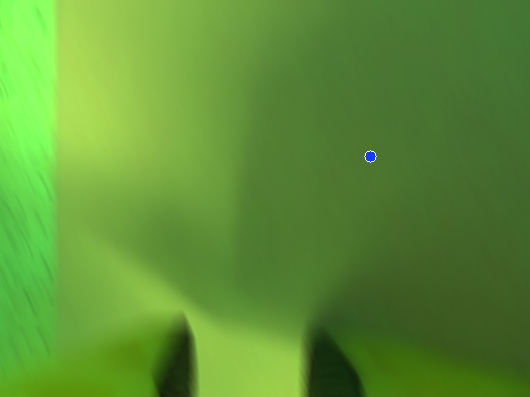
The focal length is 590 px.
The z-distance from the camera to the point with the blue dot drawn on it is 77 millimeters.
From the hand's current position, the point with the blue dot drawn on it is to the right.
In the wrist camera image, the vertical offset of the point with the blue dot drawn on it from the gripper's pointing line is 35 millimeters up.
